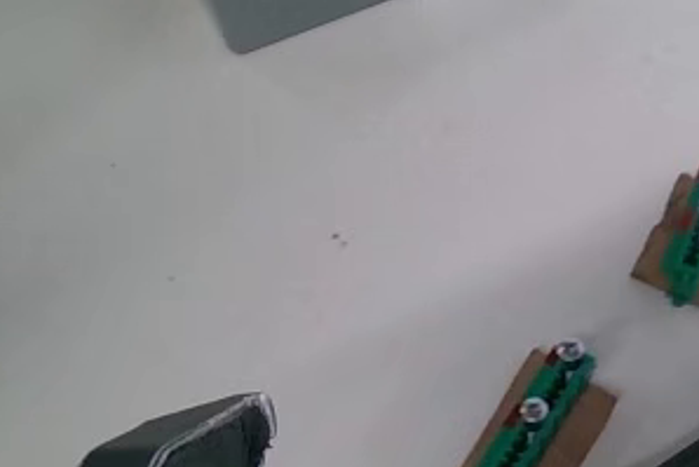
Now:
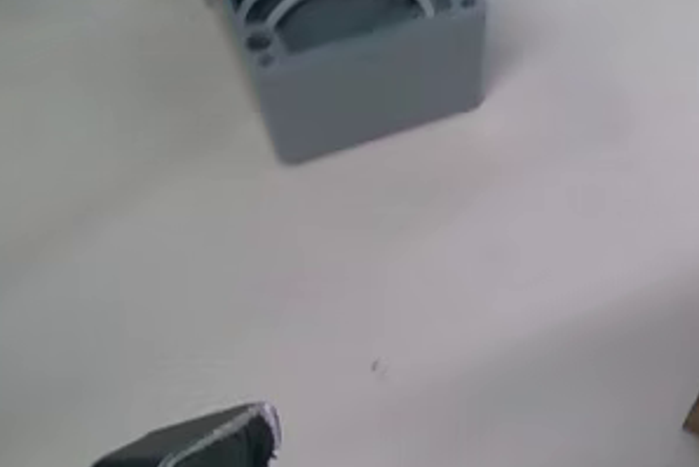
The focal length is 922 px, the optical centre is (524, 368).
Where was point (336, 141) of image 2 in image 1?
[286, 26]
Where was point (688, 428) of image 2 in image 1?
[635, 276]
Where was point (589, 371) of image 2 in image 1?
[538, 226]
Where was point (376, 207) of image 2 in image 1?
[328, 87]
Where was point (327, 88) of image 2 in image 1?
out of view
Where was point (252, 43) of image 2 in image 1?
out of view
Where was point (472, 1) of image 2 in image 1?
out of view
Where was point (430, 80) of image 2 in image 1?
out of view
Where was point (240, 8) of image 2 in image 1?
out of view
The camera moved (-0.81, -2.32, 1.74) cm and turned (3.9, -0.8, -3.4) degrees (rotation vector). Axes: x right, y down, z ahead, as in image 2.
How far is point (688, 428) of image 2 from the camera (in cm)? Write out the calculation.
Same point in image 1: (635, 276)
Lens distortion: small
With the camera's turn undone = (635, 276) rotated by (-3.9, 0.8, 3.4) degrees = (651, 346)
Parallax in y = 346 − 428 = -82 px
Pixels from centre = 346 − 368 = -22 px
Depth = (focal length × move down − pixels from centre × move ahead) ÷ parallax = (922 × (-2.32) − (-22) × 1.74) ÷ (-82) = (-2139.04 − (-38.28)) ÷ (-82) = -2100.76 ÷ (-82) = 25.6 cm
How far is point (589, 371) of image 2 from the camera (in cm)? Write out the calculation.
Same point in image 1: (538, 226)
Lens distortion: small
With the camera's turn undone = (538, 226) rotated by (-3.9, 0.8, 3.4) degrees = (557, 291)
Parallax in y = 291 − 371 = -80 px
Pixels from centre = 291 − 368 = -77 px
Depth = (focal length × move down − pixels from centre × move ahead) ÷ parallax = (922 × (-2.32) − (-77) × 1.74) ÷ (-80) = (-2139.04 − (-133.98)) ÷ (-80) = -2005.06 ÷ (-80) = 25.1 cm
